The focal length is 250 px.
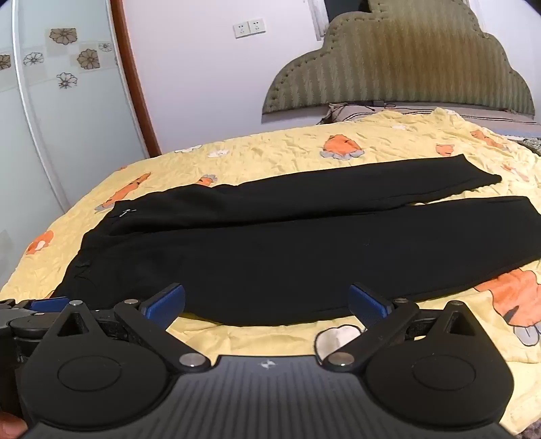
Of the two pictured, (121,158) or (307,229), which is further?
(121,158)

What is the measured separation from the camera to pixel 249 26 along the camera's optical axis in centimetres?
108.0

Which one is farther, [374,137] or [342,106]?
[342,106]

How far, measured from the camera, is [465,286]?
17.2cm

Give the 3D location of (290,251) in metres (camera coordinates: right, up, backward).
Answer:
(0.021, -0.024, -0.255)

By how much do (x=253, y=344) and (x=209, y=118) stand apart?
1473 millimetres

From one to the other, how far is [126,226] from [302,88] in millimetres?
1210

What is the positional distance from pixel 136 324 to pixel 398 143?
58.9 centimetres

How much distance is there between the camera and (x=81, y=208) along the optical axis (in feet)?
1.743

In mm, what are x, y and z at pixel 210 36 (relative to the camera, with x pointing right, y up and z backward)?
(-344, 1096, -1123)

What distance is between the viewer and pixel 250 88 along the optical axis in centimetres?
128.1

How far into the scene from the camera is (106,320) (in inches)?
2.74

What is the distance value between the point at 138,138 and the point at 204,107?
46.2 cm

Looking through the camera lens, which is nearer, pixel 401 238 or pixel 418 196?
pixel 401 238

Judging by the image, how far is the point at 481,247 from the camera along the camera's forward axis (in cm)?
20.2

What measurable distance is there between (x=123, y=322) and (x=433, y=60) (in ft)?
5.483

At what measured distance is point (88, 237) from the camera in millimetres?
367

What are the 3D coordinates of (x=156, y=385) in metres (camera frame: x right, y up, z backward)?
(-0.026, -0.036, -0.045)

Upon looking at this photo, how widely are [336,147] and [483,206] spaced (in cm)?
34.7

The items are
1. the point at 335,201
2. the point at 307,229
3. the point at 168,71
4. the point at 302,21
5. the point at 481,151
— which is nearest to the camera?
the point at 307,229

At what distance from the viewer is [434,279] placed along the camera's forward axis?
0.191 m

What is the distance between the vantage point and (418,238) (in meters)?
0.240

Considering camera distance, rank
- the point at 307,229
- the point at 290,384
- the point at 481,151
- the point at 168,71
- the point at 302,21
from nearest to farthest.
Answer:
the point at 290,384 → the point at 307,229 → the point at 481,151 → the point at 302,21 → the point at 168,71
